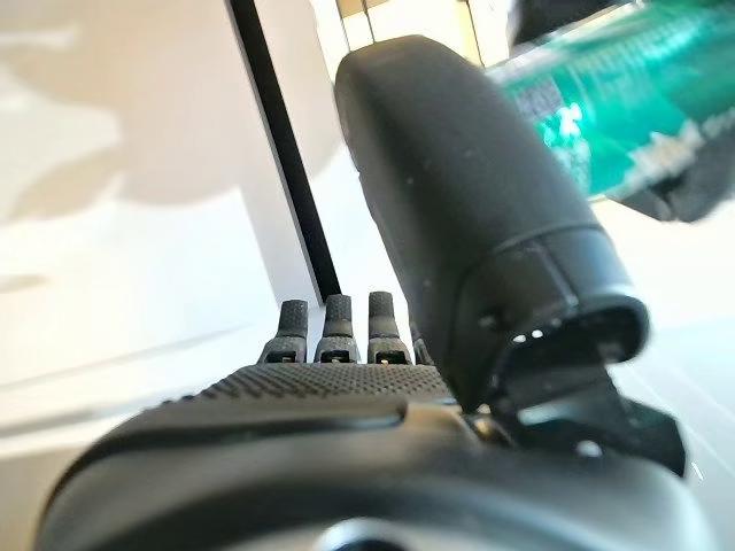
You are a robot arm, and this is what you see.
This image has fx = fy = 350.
Question: Is the surface at (708,441) at less than 80 cm from the camera?
Answer: yep

Question: Next, the distance between the surface at (325,77) and the surface at (704,460).
Answer: The distance is about 48.9 cm.

Question: How far off is the surface at (326,46) from the surface at (303,279)?
Answer: Looks like 18.5 cm.

Question: The surface at (704,460) and the surface at (325,77): which one is nearer to the camera?
Answer: It's the surface at (325,77).

Question: how far away is the surface at (303,279) from the camera in this shot
Answer: About 30.7 cm.

